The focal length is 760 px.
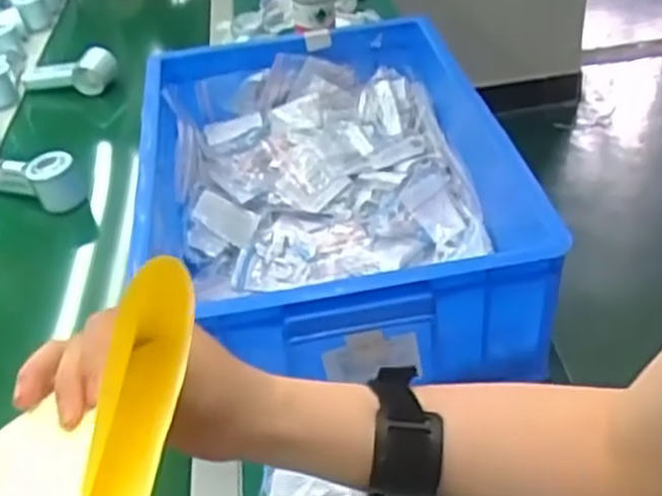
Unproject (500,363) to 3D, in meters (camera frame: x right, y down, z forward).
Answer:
(0.149, 0.101, 0.672)

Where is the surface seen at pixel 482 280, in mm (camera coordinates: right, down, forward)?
(116, 25, 584)

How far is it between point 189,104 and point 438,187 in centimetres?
30.9

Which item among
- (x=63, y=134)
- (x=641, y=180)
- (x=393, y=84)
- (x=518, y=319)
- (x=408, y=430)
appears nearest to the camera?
(x=408, y=430)

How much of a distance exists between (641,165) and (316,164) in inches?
67.10

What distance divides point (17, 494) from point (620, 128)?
237.7 centimetres

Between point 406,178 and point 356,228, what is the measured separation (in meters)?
0.078

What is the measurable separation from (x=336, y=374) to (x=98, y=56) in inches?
28.80

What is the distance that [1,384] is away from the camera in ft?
4.472

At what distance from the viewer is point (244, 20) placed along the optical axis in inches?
46.13

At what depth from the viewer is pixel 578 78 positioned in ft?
8.425

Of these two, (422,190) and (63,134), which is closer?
(422,190)

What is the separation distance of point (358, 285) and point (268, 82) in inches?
16.67

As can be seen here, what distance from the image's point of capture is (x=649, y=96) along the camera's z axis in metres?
2.680

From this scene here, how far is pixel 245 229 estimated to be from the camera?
2.711ft

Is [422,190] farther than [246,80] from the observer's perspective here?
No

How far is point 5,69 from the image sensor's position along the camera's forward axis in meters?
1.154

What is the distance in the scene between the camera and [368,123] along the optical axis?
0.910 metres

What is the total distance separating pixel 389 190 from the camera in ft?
2.690

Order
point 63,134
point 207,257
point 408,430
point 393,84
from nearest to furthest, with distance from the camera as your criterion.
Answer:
point 408,430, point 207,257, point 393,84, point 63,134

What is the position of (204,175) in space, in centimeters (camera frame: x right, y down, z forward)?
(-14.2, -8.2, 85.3)

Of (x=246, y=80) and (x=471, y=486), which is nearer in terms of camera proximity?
(x=471, y=486)

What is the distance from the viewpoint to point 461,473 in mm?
391
